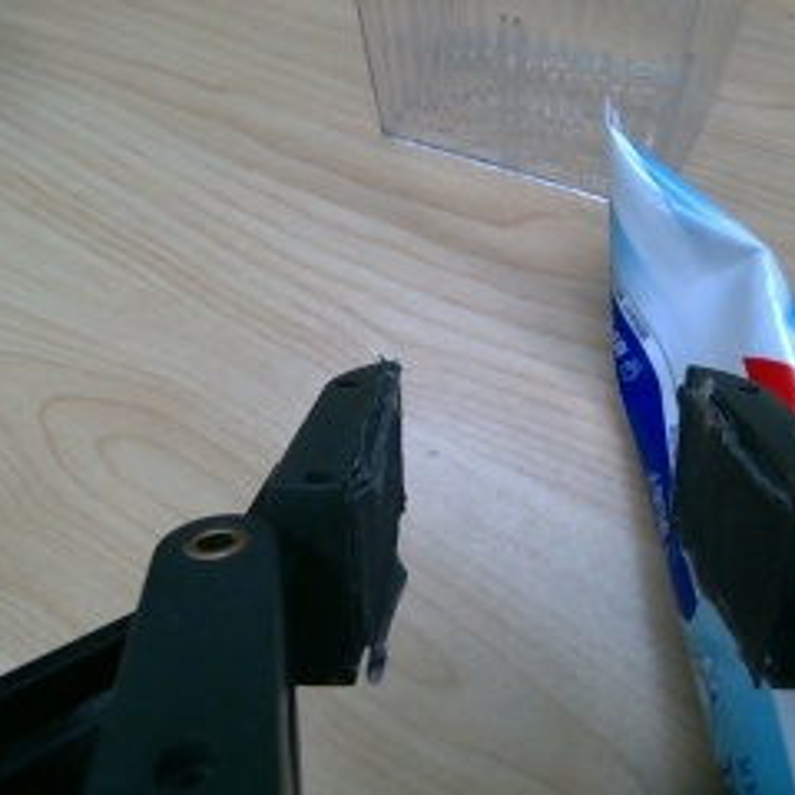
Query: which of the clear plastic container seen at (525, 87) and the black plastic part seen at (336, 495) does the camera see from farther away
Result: The clear plastic container
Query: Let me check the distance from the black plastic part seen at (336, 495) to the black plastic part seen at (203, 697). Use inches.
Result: About 1.1 inches
